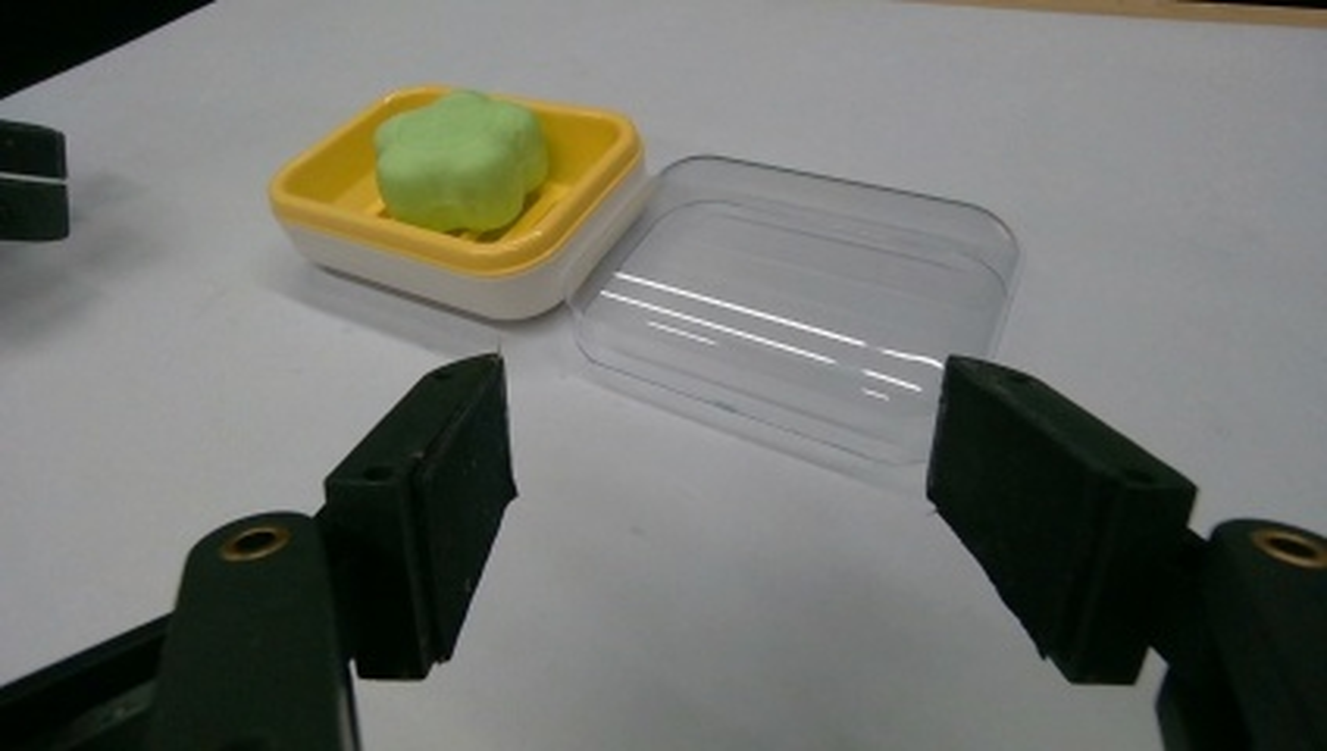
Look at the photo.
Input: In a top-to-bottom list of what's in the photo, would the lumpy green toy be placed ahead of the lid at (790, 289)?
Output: yes
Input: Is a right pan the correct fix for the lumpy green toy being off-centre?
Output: no
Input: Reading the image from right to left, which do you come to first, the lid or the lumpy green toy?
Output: the lid
